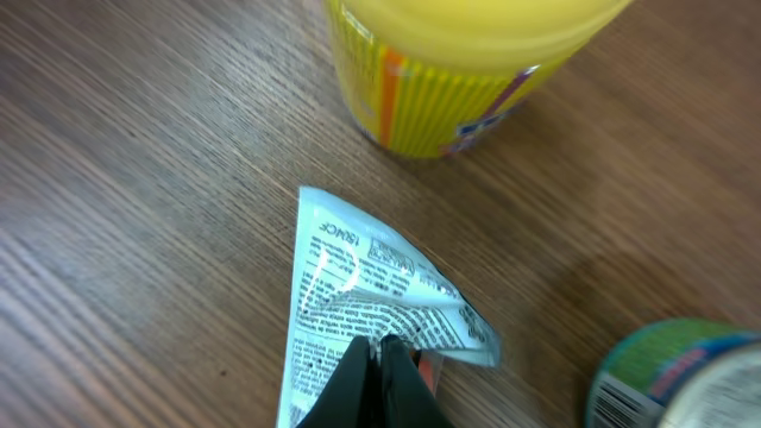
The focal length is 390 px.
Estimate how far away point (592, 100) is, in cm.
13.8
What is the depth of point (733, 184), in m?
0.136
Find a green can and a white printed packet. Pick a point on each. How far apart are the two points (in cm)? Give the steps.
Green can: at (689, 381), depth ≈ 10.1 cm
White printed packet: at (356, 279), depth ≈ 12.3 cm
Offset in the image plane ≈ 9.2 cm
Depth offset = 12.3 - 10.1 = 2.2 cm
Total distance = √(offset in the image plane² + depth offset²) = √(9.2² + 2.2²) = 9.5 cm
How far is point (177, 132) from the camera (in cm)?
13.7
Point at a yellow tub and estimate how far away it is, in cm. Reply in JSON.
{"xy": [463, 71], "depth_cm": 6.5}
